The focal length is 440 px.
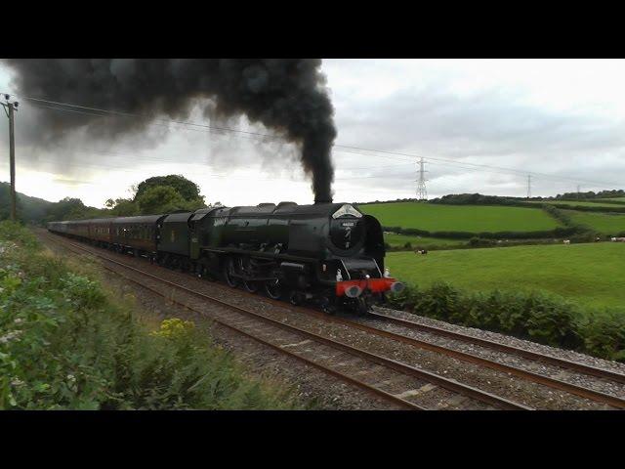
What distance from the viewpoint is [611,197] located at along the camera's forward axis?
186 feet

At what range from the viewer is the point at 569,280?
690 inches

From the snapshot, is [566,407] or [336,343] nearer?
[566,407]

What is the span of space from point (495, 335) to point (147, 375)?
899cm

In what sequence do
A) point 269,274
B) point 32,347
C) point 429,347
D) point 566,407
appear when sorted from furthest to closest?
point 269,274
point 429,347
point 566,407
point 32,347

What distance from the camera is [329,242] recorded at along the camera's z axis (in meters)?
12.3

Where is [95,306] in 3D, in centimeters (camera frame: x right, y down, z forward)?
(-445, 147, 891)

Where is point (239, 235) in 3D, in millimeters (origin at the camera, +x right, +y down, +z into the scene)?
(-2729, 55, 16328)

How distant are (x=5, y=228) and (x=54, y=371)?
2376 cm

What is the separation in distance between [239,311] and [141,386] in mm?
8386

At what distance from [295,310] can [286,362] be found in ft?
14.6

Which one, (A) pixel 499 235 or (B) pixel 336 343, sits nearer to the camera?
(B) pixel 336 343

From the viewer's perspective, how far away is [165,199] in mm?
54250

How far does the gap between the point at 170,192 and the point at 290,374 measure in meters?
50.6

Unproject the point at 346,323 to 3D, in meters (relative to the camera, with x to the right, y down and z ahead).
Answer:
(0.89, 2.35, 11.45)

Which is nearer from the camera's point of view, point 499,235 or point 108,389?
point 108,389

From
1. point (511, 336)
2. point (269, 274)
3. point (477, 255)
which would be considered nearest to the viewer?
point (511, 336)

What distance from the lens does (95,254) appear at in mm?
30234

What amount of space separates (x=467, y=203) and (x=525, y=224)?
12737 mm

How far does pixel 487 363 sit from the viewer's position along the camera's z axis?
8305 mm

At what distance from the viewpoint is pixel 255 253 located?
14.9m

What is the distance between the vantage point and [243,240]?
16078 mm

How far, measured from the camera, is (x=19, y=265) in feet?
30.6
